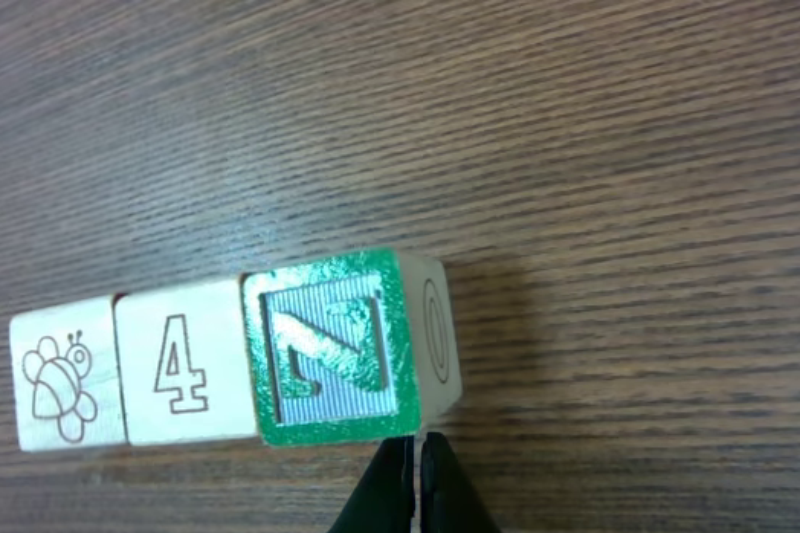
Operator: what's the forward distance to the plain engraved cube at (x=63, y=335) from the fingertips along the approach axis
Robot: Counting only the direction the gripper points, the plain engraved cube at (x=63, y=335) is ahead of the jaw tips by 1.4 cm.
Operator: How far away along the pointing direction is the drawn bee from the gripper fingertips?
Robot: The axial distance from the jaws to the drawn bee is 1.1 cm.
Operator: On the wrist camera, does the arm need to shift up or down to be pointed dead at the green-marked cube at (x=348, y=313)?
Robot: To be aimed dead at the green-marked cube at (x=348, y=313), I should move in my camera view up.
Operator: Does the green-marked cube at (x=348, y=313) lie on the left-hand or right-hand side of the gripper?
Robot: The lateral correction needed for the green-marked cube at (x=348, y=313) is to the left.
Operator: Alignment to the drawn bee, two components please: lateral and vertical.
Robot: Aligning the claw with the drawn bee in the end effector's frame takes 7.4 cm to the left and 1.1 cm up.
